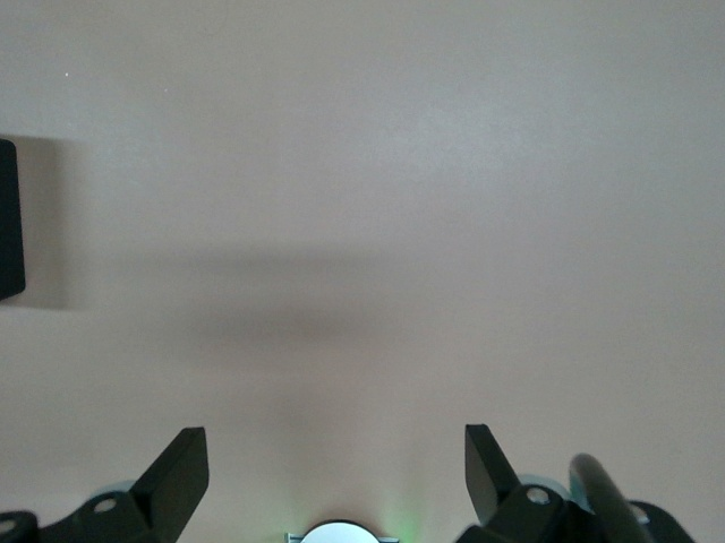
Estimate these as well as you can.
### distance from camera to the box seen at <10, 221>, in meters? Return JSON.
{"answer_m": 0.61}

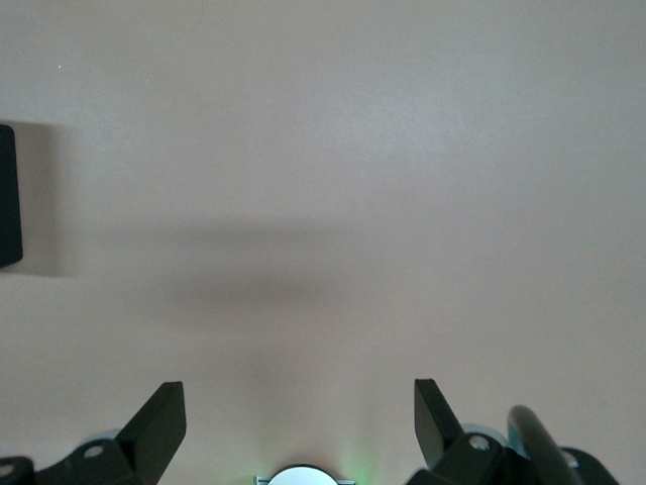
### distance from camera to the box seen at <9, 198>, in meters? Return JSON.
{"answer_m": 0.61}

